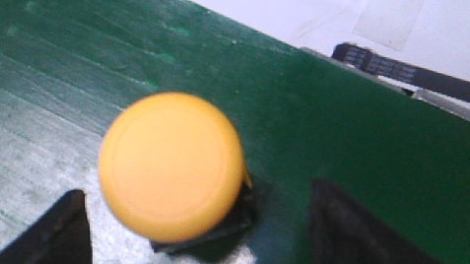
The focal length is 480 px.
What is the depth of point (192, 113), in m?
0.126
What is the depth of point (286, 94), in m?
0.202
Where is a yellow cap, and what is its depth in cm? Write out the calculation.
Location: (171, 165)
Endpoints: (118, 219), (223, 114)
Span in pixels = sqrt((223 - 118)**2 + (219 - 114)**2) = 148 px
Physical span ~ 3.7 cm
Distance from the camera = focal length * physical span / span in pixels = 480 * 3.7 / 148 = 12.0 cm
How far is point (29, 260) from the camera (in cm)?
8.3
